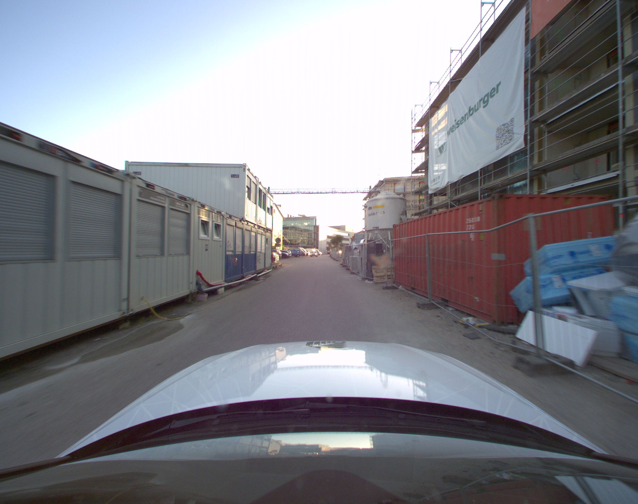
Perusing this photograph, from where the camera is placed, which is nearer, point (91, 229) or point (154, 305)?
point (91, 229)

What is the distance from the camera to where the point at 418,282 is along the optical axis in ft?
27.1

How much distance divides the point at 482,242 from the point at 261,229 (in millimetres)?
13485

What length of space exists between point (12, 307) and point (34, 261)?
613 millimetres

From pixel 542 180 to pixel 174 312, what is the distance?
14776 millimetres

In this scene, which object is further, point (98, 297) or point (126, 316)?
point (126, 316)

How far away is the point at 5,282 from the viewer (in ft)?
10.00

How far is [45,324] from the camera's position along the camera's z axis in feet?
11.5

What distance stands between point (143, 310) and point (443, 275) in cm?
731

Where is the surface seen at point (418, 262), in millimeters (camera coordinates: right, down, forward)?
(3369, 365, 8215)

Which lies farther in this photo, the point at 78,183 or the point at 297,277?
the point at 297,277

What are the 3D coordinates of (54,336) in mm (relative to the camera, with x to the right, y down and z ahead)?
(-3769, 1180, 3581)

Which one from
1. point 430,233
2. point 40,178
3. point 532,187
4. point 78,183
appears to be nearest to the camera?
point 40,178

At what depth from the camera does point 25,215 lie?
3.24m

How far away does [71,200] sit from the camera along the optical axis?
387cm

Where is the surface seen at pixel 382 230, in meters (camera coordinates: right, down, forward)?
(3.65, -1.24, 13.98)

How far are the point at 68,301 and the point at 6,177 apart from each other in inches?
71.2

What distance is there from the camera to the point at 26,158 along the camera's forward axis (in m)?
3.23

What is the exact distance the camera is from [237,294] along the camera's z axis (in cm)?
975

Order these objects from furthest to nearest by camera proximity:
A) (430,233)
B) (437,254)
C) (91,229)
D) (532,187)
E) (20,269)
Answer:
(532,187) → (430,233) → (437,254) → (91,229) → (20,269)

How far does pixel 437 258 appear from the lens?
22.6ft

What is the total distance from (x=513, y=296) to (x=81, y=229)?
7.46 metres

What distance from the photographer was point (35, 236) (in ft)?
11.0
